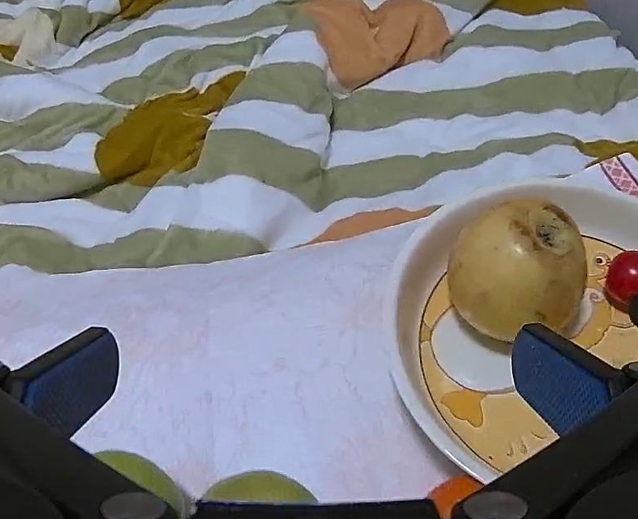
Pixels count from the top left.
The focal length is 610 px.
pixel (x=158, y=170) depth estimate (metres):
0.67
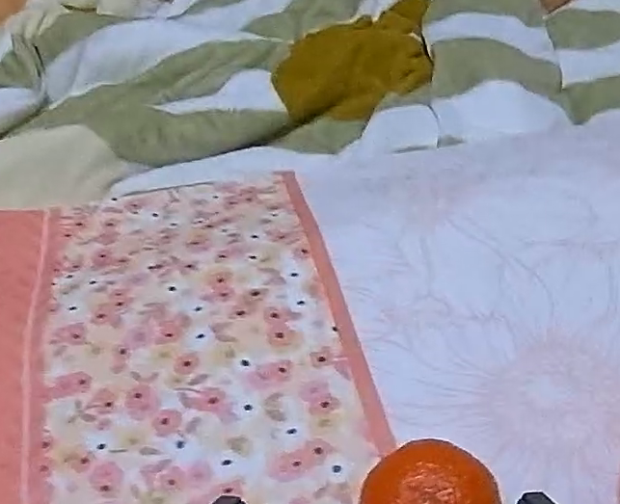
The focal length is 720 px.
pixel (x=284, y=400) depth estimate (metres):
0.22
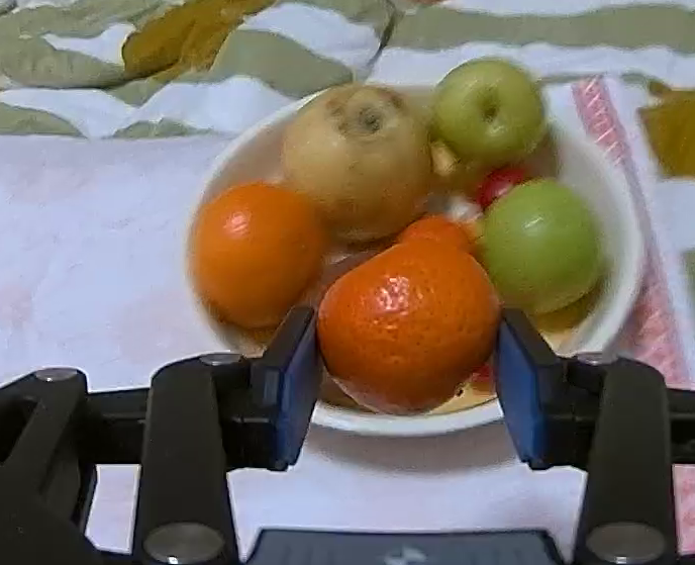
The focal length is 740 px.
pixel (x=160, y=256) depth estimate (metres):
0.37
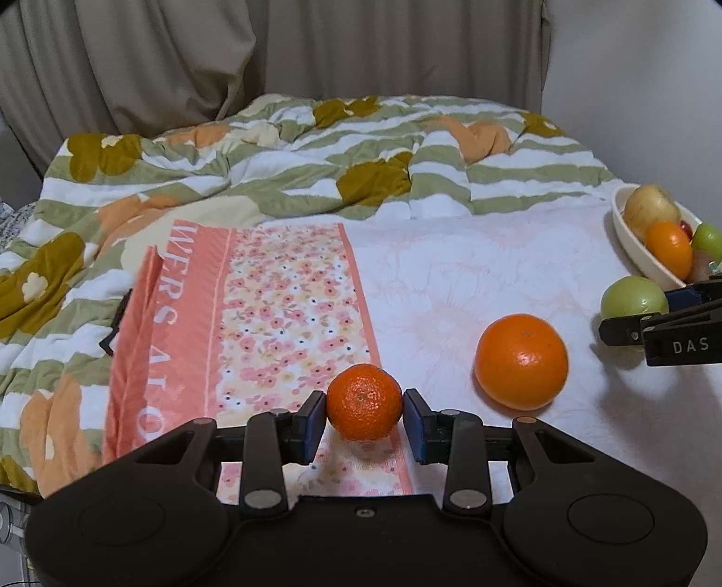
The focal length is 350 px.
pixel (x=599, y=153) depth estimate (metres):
0.94
